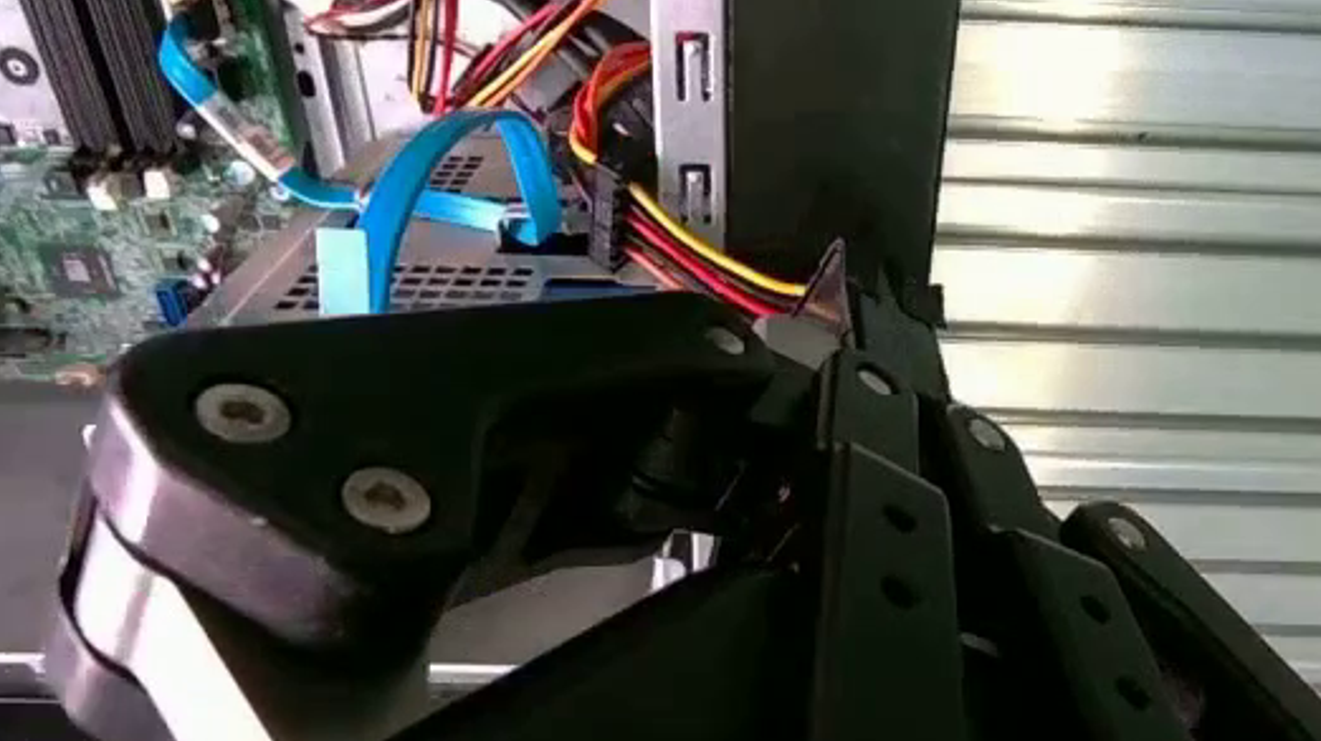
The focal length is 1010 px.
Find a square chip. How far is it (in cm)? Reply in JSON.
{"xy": [77, 269], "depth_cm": 35.1}
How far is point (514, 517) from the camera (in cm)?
10.0
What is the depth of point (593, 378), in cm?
9.7
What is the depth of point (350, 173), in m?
0.305
